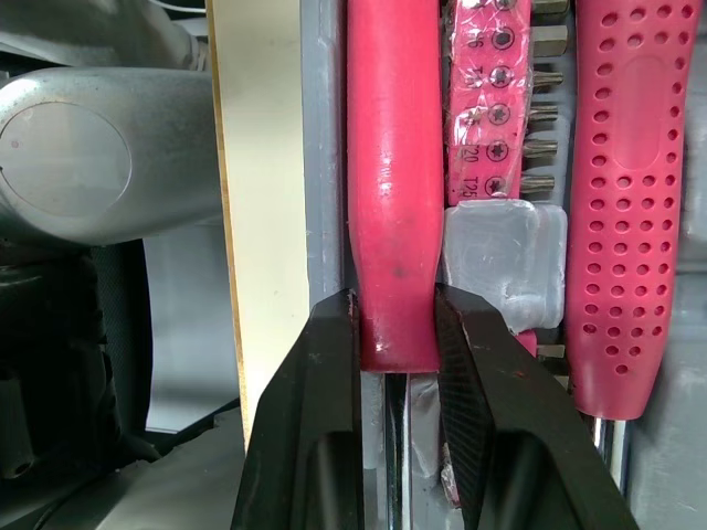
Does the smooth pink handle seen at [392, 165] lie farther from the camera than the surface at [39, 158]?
no
